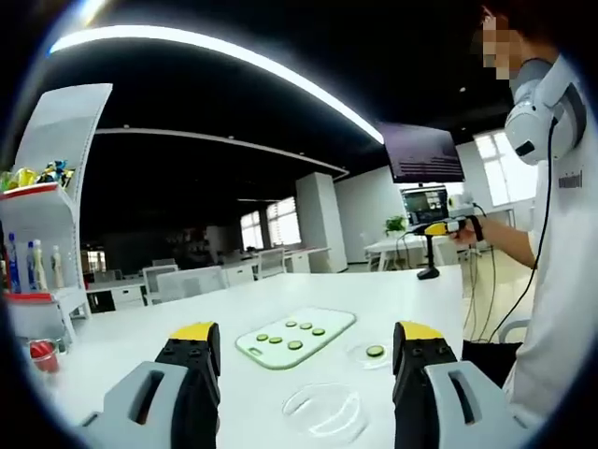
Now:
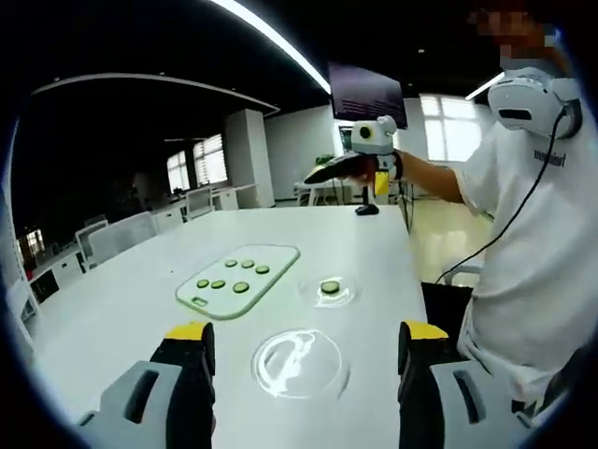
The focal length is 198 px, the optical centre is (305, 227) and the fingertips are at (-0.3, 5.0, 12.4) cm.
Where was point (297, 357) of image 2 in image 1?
[326, 404]
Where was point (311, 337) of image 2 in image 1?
[344, 390]
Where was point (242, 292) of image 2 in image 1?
[295, 349]
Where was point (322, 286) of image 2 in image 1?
[368, 350]
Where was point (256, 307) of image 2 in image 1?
[305, 362]
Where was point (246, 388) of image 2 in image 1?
[273, 422]
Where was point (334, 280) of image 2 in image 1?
[380, 344]
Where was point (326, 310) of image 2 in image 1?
[365, 370]
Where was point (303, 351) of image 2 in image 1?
[332, 400]
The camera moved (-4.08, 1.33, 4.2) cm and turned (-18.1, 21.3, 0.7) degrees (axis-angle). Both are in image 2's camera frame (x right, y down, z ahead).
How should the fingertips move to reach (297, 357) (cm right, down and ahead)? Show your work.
Match in image 1: (326, 404)
Lens distortion: too large to triangulate
Depth by eye ≈ 20.4 cm
Right of the camera ≈ -0.9 cm
Down from the camera ≈ 15.7 cm
From the fingertips = (right, down, depth) - fingertips = (-0.9, 15.7, 20.4) - (-0.3, 5.0, 12.4) = (-0.6, 10.7, 8.0) cm
Between the fingers? no
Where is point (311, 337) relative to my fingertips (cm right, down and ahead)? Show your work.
Match in image 1: (344, 390)
Lens distortion: too large to triangulate
Depth by eye ≈ 23.4 cm
Right of the camera ≈ 0.9 cm
Down from the camera ≈ 14.5 cm
From the fingertips = (right, down, depth) - fingertips = (0.9, 14.5, 23.4) - (-0.3, 5.0, 12.4) = (1.2, 9.5, 11.0) cm
Between the fingers? no
